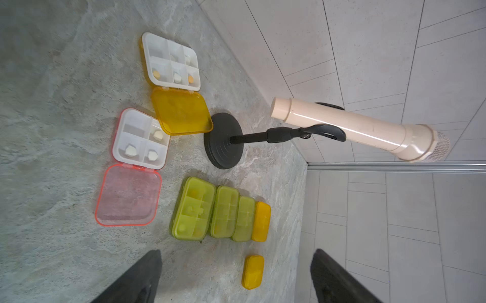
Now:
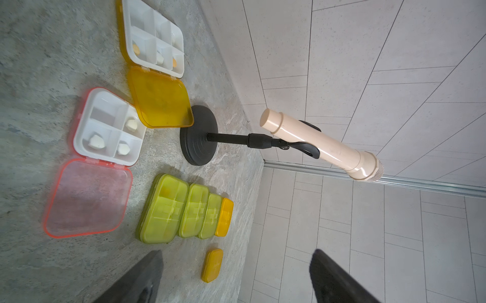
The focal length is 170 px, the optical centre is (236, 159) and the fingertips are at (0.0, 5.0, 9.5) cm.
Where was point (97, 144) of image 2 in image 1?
[131, 152]
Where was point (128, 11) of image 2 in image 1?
[147, 46]
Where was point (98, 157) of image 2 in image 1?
[131, 163]
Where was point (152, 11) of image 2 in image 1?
[166, 42]
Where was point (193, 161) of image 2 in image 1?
[218, 164]
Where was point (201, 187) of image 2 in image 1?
[230, 190]
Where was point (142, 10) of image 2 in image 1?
[159, 43]
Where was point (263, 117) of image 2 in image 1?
[271, 107]
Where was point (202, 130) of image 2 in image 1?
[225, 135]
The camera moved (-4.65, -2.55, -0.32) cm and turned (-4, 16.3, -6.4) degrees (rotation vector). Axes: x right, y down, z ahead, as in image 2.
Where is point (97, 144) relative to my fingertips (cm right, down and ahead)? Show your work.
Match in image 1: (131, 152)
Lens distortion: small
Without the rotation = (131, 152) rotated by (4, -16.3, 6.4) degrees = (49, 118)
Shift in x = 49 − 97 = -48 px
Pixels from centre = 49 − 236 = -187 px
Depth = (focal length × move right − pixels from centre × move ahead) / shift = (170 × (-4.65) − (-187) × (-0.32)) / (-48) = (-790.5 − 59.84) / (-48) = -850.34 / (-48) = 17.7 cm
Right of the camera = (x − centre x) × depth / focal length = (97 − 236) × 17.7 / 170 = -14.5 cm
Down from the camera = (y − centre y) × depth / focal length = (144 − 159) × 17.7 / 170 = -1.6 cm
From the fingertips = (right, down, depth) − fingertips = (-14.5, -1.6, 17.7) − (0.0, 5.0, 9.5) = (-14.5, -6.6, 8.2) cm
If I closed now, would that point be between the fingertips? no
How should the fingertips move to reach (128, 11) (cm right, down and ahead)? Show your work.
Match in image 1: (147, 46)
Lens distortion: small
Without the rotation = (147, 46) rotated by (4, -16.3, 6.4) degrees = (83, -16)
Shift in x = 83 − 128 = -45 px
Pixels from centre = 83 − 236 = -153 px
Depth = (focal length × move right − pixels from centre × move ahead) / shift = (170 × (-4.65) − (-153) × (-0.32)) / (-45) = (-790.5 − 48.96) / (-45) = -839.46 / (-45) = 18.7 cm
Right of the camera ≈ -11.8 cm
Down from the camera ≈ -15.3 cm
From the fingertips = (right, down, depth) − fingertips = (-11.8, -15.3, 18.7) − (0.0, 5.0, 9.5) = (-11.8, -20.3, 9.2) cm
If I closed now, would that point be between the fingertips? no
